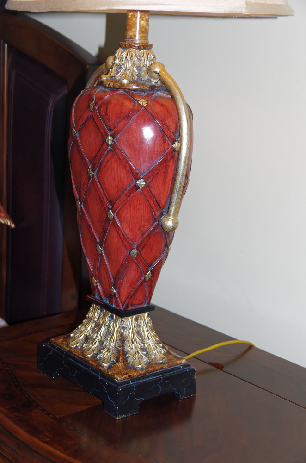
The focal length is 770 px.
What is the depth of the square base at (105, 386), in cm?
114.6
